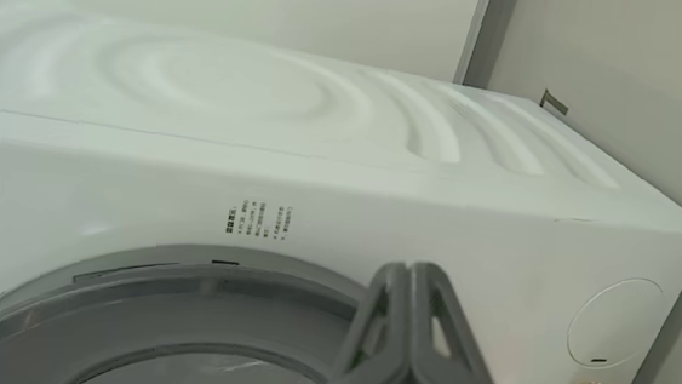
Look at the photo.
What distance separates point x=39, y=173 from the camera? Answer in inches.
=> About 11.4in.
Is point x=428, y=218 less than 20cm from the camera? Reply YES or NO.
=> NO
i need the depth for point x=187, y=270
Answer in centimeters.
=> Maybe 30.7cm.
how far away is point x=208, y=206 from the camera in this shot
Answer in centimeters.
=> It's about 31.0cm away.
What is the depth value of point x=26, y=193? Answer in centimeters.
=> It's 29.4cm away.
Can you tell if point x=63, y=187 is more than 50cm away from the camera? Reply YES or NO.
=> NO
